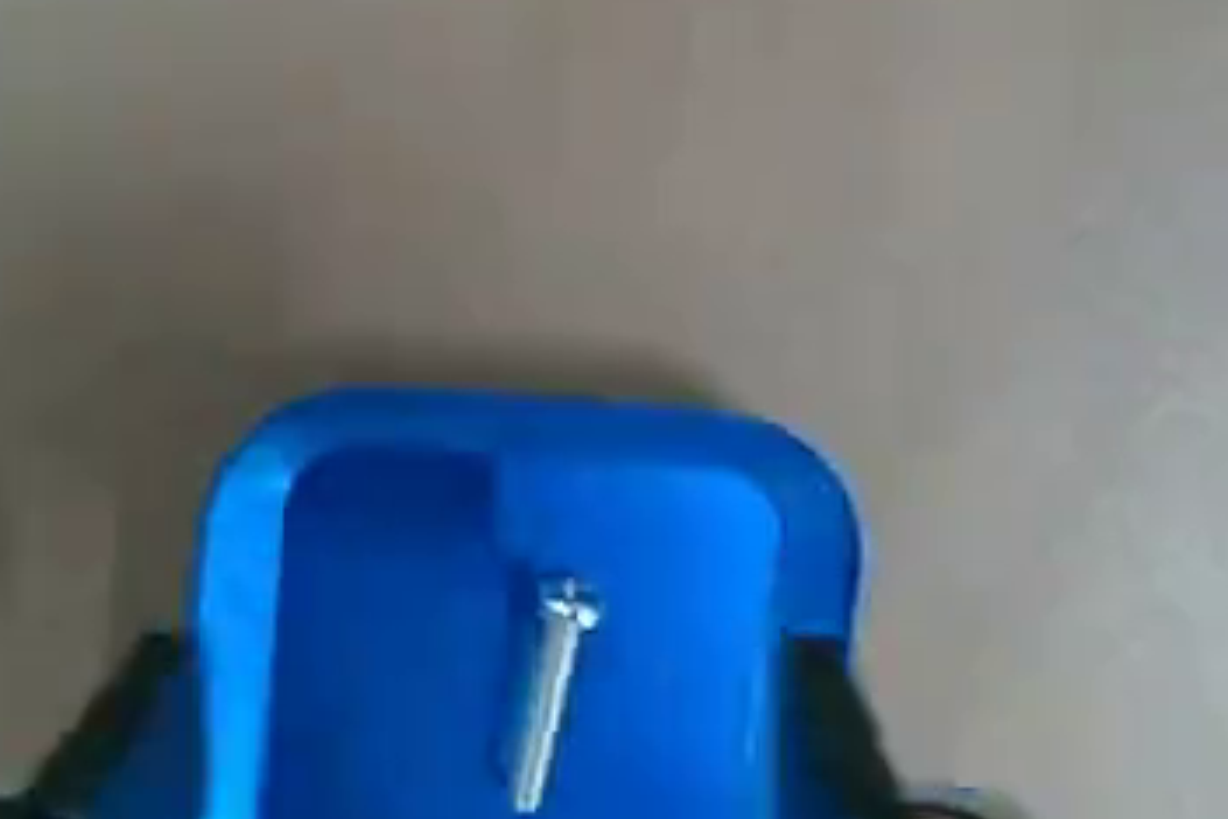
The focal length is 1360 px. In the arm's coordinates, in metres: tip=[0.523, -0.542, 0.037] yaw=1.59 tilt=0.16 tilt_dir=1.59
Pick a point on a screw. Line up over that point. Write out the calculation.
Screw: at (568, 603)
Going straight down, the gripper lands at: (478, 599)
Offset right in the image ≈ 0.012 m
Offset up in the image ≈ 0.000 m
Image right, in the arm's axes = (cos(yaw), sin(yaw)) = (cos(1.59), sin(1.59)) = (-0.019, 1.000)
Image up, in the arm's axes = (-sin(yaw), cos(yaw)) = (-1.000, -0.019)
Move = offset right × image right + offset up × image up = 0.012 × (-0.019, 1.000) + 0.000 × (-1.000, -0.019) = (0.000, 0.012) m
New position = tip + move = (0.523, -0.542) + (0.000, 0.012) = (0.523, -0.530) m
Distance to move = √(0.000² + 0.012²) = 0.012 m
Lined up before the move (within 0.02 m)? 0.012 < 0.02, so yes
